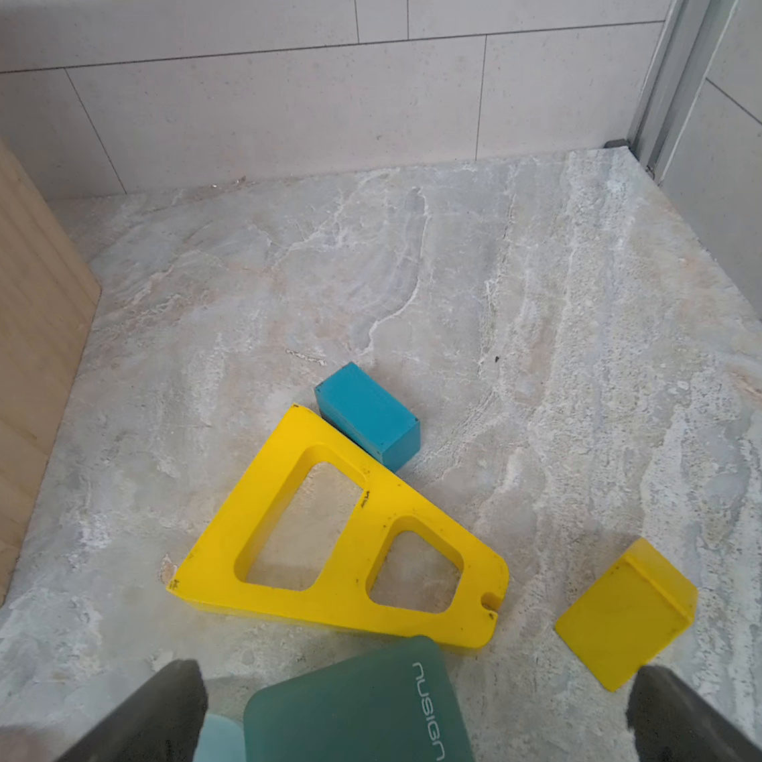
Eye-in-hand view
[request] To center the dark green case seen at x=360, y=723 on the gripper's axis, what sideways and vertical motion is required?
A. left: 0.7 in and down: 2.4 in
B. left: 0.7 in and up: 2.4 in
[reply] A. left: 0.7 in and down: 2.4 in
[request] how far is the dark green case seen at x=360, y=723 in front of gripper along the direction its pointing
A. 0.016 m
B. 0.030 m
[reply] B. 0.030 m
